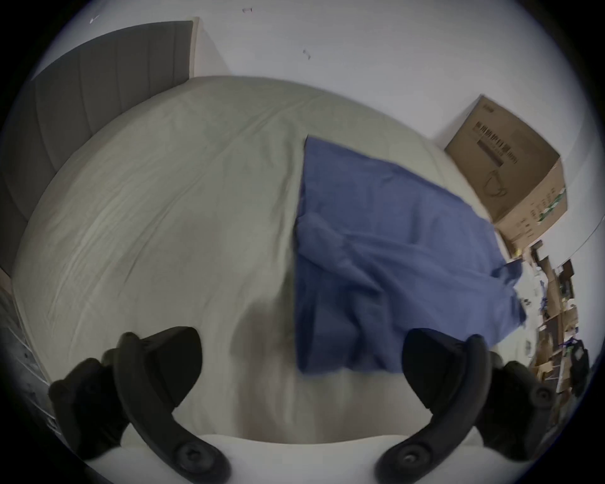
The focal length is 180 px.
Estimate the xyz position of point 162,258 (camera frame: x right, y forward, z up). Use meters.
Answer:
(-0.135, 0.137, -0.015)

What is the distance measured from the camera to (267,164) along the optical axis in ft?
0.77

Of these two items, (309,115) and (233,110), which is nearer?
(233,110)

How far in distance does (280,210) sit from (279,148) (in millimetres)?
134

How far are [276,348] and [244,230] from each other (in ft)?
0.38

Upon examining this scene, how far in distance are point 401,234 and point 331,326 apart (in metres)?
0.17

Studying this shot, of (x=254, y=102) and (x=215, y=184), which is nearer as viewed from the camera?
(x=215, y=184)

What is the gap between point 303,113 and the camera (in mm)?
371

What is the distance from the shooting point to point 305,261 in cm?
17.0

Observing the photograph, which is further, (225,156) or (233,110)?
(233,110)

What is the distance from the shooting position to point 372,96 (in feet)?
2.13

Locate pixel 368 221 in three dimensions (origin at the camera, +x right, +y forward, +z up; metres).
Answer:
(0.085, 0.222, 0.029)

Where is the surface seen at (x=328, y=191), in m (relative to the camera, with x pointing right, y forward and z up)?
(0.034, 0.232, 0.070)

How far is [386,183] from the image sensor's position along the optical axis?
0.28 m

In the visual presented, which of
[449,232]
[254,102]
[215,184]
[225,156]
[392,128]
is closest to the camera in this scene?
[215,184]

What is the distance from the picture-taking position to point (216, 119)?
0.920ft

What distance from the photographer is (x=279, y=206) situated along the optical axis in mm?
199

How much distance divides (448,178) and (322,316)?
0.63m

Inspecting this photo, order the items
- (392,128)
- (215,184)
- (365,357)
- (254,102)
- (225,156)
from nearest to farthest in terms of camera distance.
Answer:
(365,357) → (215,184) → (225,156) → (254,102) → (392,128)

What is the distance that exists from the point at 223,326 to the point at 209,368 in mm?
38

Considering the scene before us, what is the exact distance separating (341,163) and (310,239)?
0.574 ft

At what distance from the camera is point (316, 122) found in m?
0.36

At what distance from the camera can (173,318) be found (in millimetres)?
116
